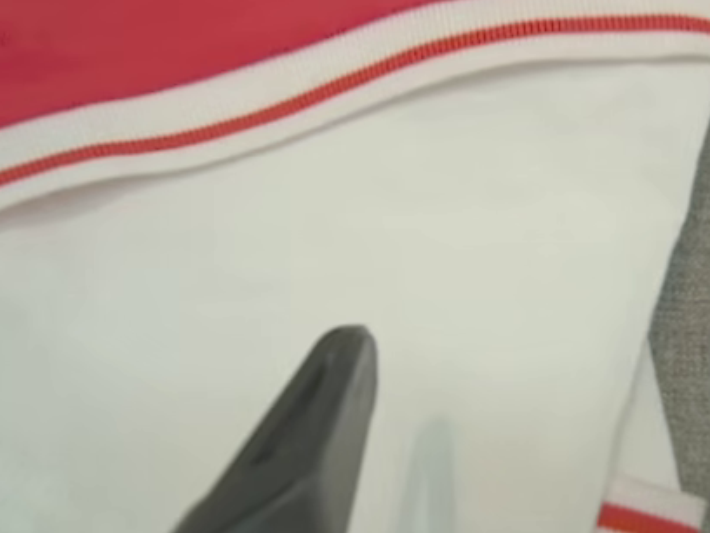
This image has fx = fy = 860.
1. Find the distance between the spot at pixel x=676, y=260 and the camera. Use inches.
6 inches
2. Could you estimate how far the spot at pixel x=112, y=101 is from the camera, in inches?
7 inches
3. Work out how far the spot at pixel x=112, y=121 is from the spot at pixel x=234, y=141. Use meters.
0.02 meters
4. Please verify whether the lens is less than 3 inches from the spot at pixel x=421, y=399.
no
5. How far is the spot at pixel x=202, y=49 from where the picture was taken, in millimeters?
172 millimeters
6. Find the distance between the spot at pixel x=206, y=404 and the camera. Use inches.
6 inches
